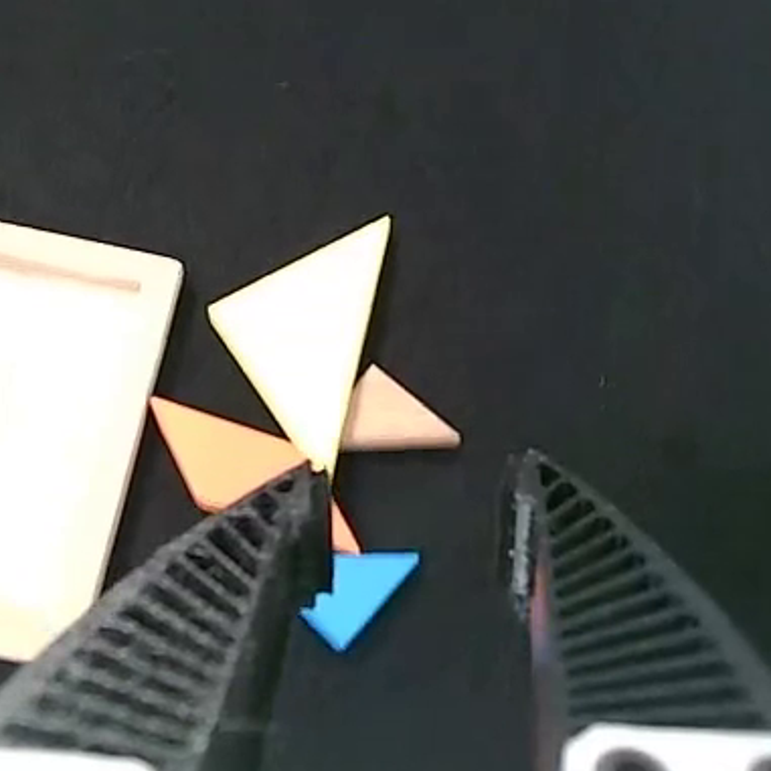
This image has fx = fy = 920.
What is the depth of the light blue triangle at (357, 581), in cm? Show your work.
Real size ≈ 2.9 cm
Opposite edges: (316, 630), (384, 551)
Apparent size = √((384 − 316)² + (630 − 551)²) = 104 px
Depth = focal length × real size ÷ apparent size = 920 × 2.9 ÷ 104 = 25.7 cm
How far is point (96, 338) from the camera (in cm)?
26.8
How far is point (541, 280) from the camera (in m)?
0.303
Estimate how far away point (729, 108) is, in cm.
34.3
